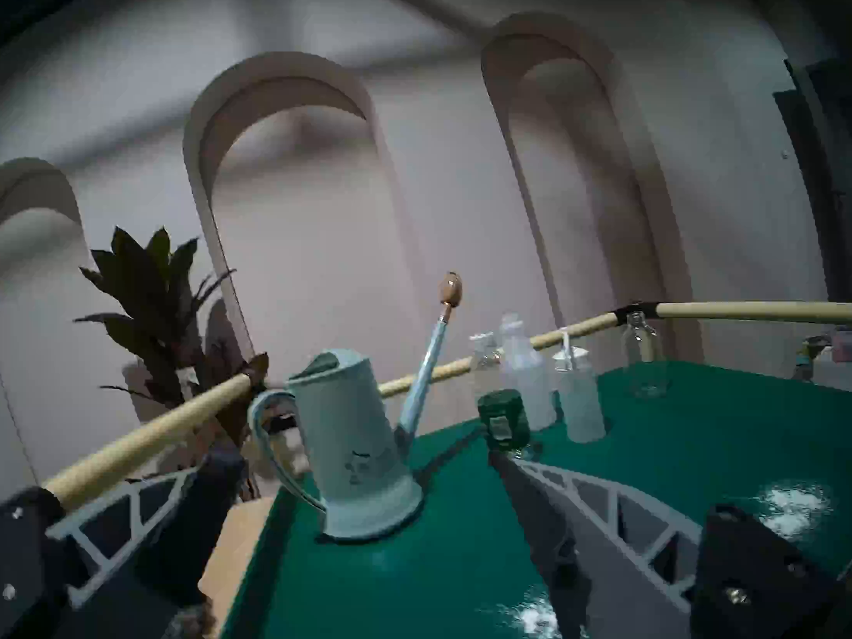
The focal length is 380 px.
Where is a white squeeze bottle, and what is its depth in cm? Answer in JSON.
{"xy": [523, 367], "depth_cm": 57.0}
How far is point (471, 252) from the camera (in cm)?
153.5
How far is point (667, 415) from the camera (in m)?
0.494
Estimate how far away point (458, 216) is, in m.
1.517
